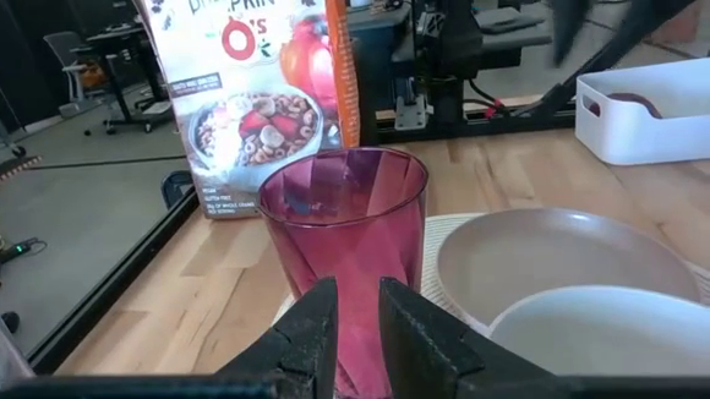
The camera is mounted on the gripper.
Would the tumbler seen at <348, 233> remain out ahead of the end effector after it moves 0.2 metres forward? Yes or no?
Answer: no
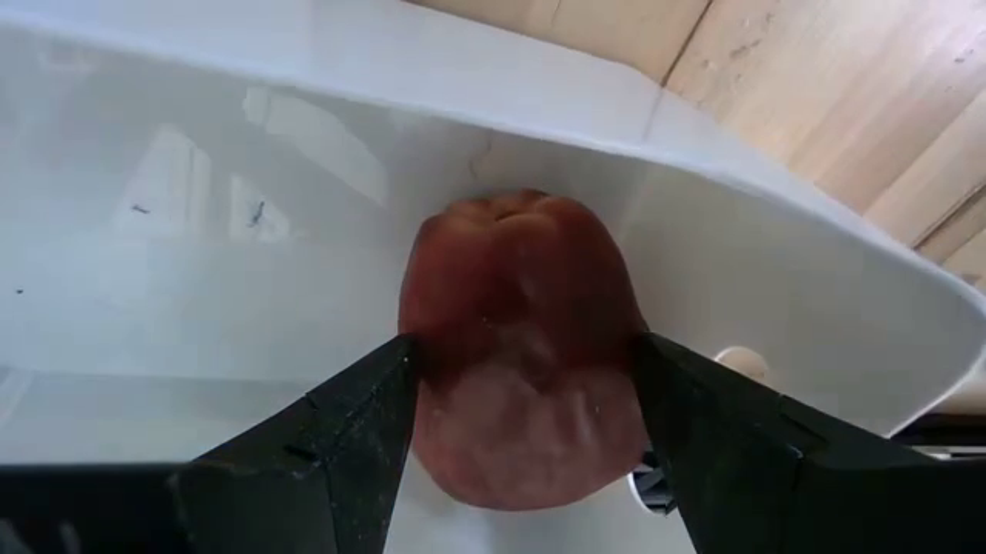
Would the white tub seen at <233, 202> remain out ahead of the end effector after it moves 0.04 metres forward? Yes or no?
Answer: no
